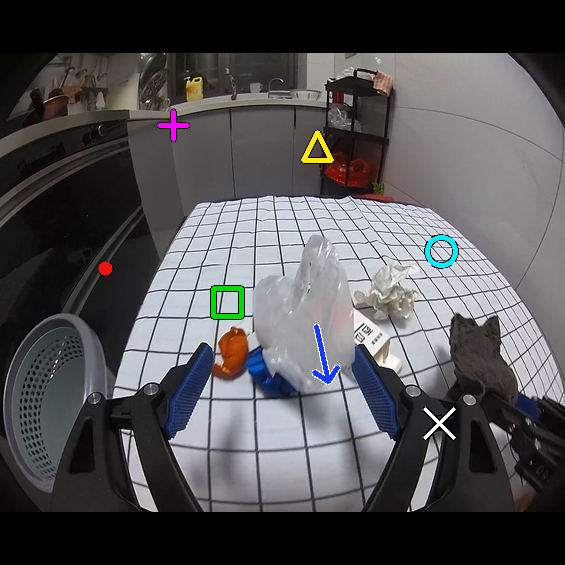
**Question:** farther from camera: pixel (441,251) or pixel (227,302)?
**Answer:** pixel (441,251)

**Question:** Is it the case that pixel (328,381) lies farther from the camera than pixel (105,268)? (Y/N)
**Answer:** N

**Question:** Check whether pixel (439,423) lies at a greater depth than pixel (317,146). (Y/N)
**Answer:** N

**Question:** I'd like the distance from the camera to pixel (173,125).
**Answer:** 831 mm

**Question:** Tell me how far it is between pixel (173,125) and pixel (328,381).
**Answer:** 1359 mm

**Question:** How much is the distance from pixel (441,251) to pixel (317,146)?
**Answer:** 1041 mm

